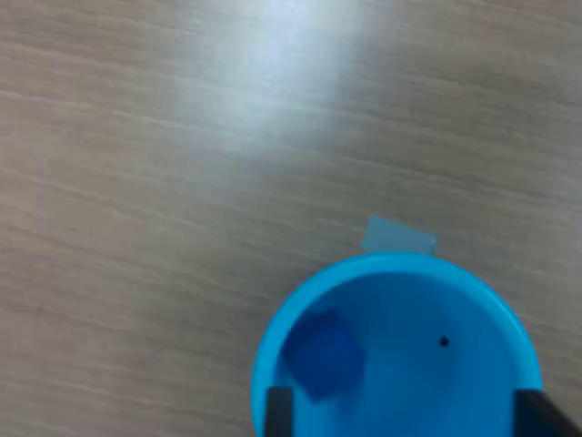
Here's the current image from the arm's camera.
| point column 576, row 156 depth estimate | 26.4 centimetres. |
| point column 309, row 76 range from camera | 26.5 centimetres. |
| point column 432, row 254 depth | 26.6 centimetres. |
| camera depth of point column 47, row 123 | 26.7 centimetres. |
